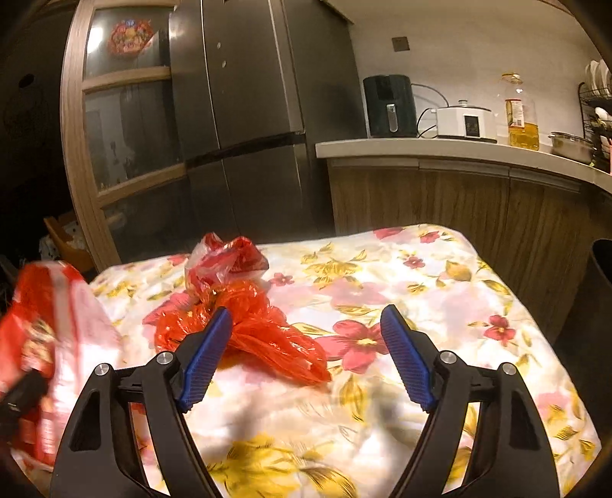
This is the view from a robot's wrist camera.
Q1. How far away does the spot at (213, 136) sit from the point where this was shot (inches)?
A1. 32.9 in.

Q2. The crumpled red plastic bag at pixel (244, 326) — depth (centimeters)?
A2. 15.6 cm.

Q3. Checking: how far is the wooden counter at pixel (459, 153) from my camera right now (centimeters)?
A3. 51.5 cm.

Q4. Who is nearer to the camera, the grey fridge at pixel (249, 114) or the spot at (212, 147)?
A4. The grey fridge at pixel (249, 114).

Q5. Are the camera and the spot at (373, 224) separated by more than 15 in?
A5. Yes.

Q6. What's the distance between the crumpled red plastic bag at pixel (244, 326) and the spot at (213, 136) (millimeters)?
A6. 917 mm.

